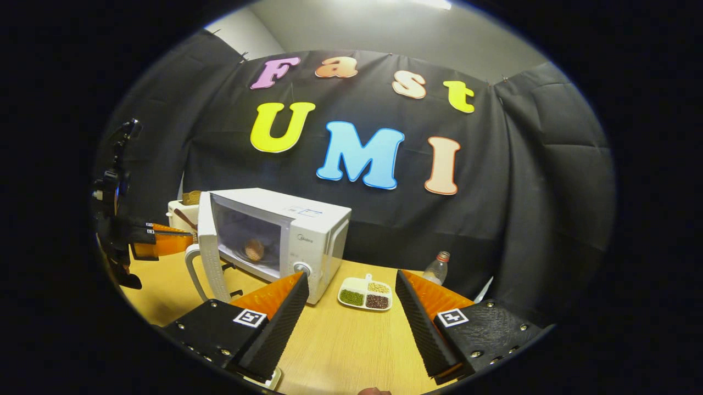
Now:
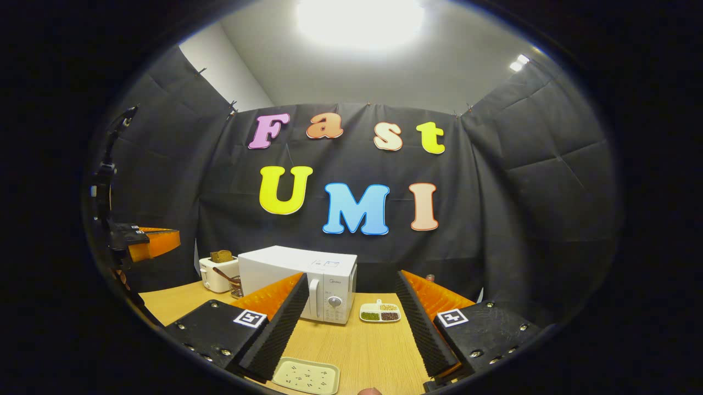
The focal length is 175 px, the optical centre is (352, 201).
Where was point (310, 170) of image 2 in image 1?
[312, 106]
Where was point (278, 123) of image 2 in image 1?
[286, 65]
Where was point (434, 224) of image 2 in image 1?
[452, 188]
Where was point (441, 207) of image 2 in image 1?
[463, 171]
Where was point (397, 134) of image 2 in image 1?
[421, 84]
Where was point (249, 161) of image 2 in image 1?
[248, 100]
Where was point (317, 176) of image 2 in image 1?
[320, 115]
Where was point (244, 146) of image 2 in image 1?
[246, 87]
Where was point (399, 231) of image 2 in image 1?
[408, 189]
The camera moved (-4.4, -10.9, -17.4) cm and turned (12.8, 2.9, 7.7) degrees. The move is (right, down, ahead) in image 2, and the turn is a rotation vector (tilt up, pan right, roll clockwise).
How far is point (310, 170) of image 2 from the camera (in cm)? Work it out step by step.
Match in image 1: (312, 106)
Lens distortion: too large to triangulate
Depth ≈ 98.6 cm
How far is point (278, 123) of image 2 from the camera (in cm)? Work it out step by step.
Match in image 1: (286, 65)
Lens distortion: too large to triangulate
Depth ≈ 106.7 cm
